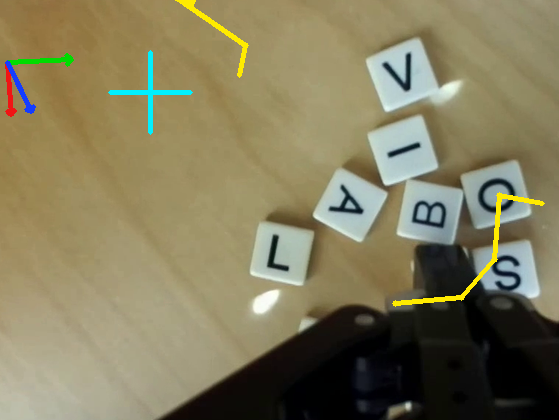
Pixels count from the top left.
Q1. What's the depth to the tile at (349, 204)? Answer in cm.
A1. 17.4 cm from the camera.

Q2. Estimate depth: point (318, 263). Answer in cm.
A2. Around 18.1 cm.

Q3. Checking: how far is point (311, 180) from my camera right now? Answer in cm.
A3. Approximately 18.1 cm.

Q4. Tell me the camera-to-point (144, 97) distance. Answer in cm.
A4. Estimated at 19.0 cm.

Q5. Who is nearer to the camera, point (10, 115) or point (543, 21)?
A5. Point (543, 21) is closer.

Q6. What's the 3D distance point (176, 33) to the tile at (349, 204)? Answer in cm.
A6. It comes to 8.2 cm.

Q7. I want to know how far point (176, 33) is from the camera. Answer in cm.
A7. Point (176, 33) sits about 18.7 cm away.

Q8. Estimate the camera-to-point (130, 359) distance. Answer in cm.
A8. 19.6 cm, roughly.

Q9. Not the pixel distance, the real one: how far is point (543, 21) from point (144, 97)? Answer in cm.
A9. It comes to 13.3 cm.

